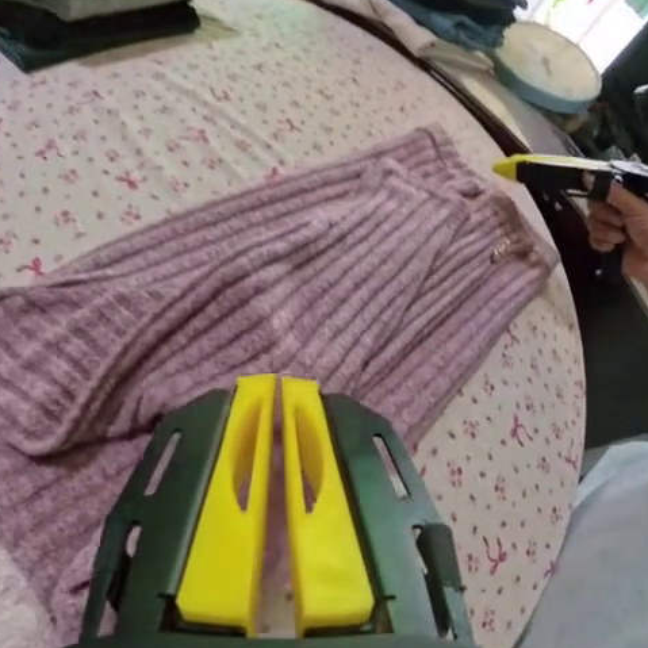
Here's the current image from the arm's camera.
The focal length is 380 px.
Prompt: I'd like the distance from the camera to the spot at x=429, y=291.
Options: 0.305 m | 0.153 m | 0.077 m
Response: 0.305 m

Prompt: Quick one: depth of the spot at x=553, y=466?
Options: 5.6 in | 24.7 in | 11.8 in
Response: 11.8 in

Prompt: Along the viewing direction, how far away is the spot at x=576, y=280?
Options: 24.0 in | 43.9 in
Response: 24.0 in

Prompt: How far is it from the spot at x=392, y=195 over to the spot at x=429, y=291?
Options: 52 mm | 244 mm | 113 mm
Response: 113 mm

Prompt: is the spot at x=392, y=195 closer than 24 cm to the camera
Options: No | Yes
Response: No

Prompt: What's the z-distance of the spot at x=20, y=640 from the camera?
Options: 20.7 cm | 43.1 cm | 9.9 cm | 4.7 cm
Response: 9.9 cm

